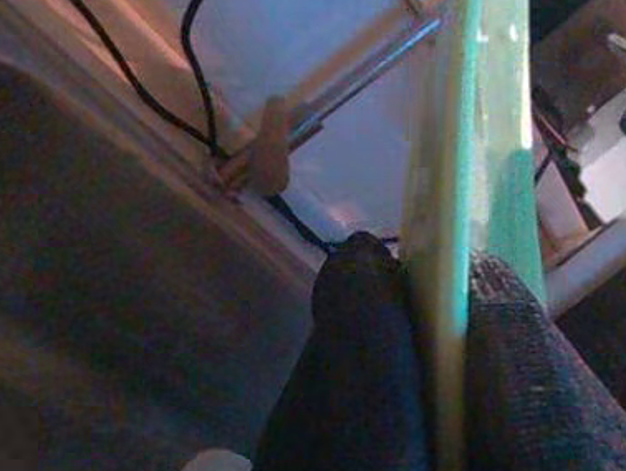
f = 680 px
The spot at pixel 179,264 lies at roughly 50 cm from the camera.
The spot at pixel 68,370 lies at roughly 50 cm from the camera.
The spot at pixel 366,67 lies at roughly 50 cm from the camera.
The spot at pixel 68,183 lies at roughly 43 cm from the camera.
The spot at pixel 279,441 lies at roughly 7 cm from the camera.
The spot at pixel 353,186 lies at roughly 64 cm from the camera.
